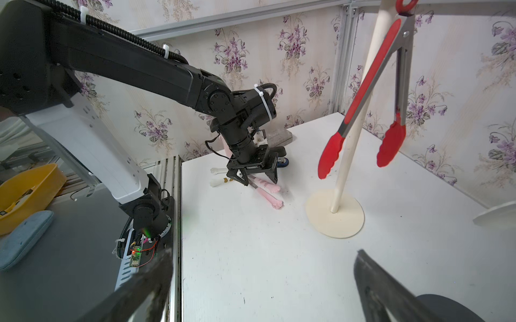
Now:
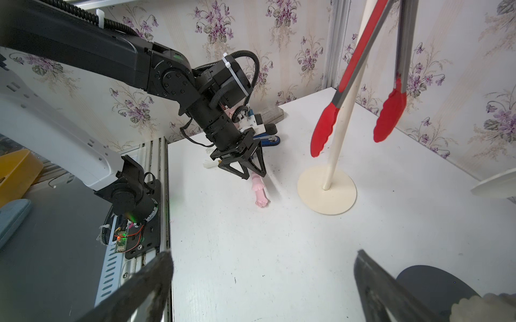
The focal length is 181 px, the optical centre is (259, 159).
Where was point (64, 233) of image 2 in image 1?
[82, 245]
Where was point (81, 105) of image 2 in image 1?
[108, 125]
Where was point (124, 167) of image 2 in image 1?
[149, 184]
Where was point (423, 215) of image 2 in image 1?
[431, 242]
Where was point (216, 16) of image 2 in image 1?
[233, 50]
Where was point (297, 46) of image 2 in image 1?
[306, 75]
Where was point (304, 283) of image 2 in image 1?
[313, 307]
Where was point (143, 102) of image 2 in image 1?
[163, 123]
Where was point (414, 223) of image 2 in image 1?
[423, 250]
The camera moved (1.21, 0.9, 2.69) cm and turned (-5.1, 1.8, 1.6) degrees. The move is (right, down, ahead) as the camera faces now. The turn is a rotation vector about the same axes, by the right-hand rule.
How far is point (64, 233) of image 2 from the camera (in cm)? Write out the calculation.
Match in image 1: (82, 245)
Lens distortion: small, but non-square pixels can throw off triangulation
Estimated depth ≈ 45.8 cm
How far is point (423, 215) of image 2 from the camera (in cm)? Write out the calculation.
Match in image 1: (431, 242)
Lens distortion: small, but non-square pixels can throw off triangulation
Estimated depth ≈ 38.4 cm
